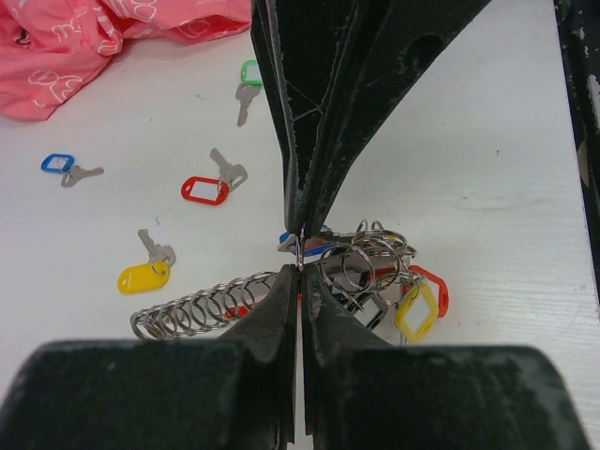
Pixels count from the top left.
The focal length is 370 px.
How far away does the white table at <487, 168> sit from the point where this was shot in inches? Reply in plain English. The camera's distance to the white table at <487, 168> comes out to 9.5 inches.
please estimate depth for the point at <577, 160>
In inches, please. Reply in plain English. The camera is separated from the point at <577, 160> by 8.8 inches.
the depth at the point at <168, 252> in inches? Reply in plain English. In camera coordinates, the point at <168, 252> has a depth of 11.5 inches.
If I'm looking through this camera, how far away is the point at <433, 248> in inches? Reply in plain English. The point at <433, 248> appears at a camera distance of 9.0 inches.
